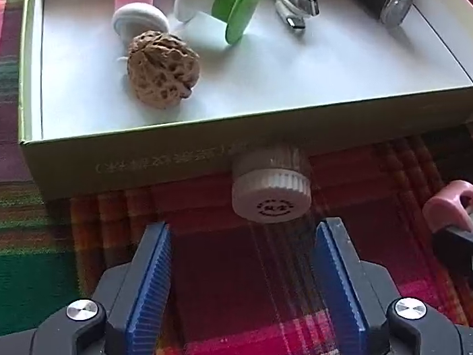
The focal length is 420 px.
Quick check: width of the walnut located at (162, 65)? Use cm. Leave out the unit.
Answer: 2.7
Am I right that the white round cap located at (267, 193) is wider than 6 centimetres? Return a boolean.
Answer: False
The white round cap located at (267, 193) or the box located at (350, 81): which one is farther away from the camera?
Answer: box
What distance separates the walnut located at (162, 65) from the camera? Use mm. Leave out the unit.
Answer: 145
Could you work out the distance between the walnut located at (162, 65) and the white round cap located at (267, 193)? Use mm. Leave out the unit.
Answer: 58
